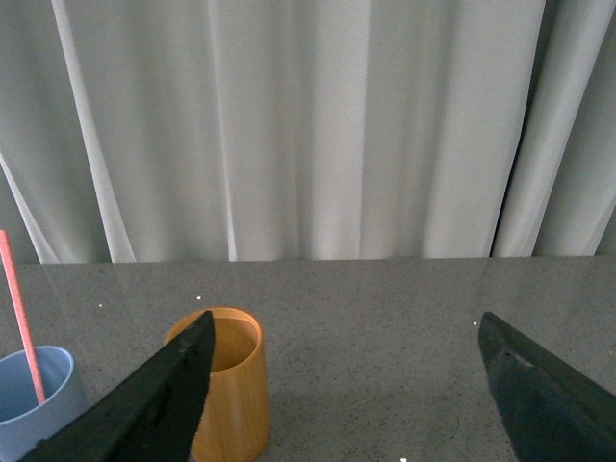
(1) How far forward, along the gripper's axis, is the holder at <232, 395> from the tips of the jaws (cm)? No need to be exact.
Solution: 12 cm from the fingertips.
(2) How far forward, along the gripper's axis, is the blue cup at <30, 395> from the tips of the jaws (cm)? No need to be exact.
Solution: 15 cm from the fingertips.
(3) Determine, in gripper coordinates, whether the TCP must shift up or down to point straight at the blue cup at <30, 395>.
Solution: It's down in the gripper's frame.
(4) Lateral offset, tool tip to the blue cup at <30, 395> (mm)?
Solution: Should be 261 mm to the left.
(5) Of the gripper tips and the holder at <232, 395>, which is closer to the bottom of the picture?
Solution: The holder at <232, 395> is closer to the bottom edge than the gripper tips.
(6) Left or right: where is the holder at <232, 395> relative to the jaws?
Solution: Looks like left.
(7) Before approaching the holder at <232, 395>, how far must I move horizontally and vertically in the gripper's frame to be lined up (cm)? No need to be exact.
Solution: Move the gripper 7 cm to the left and 19 cm down.
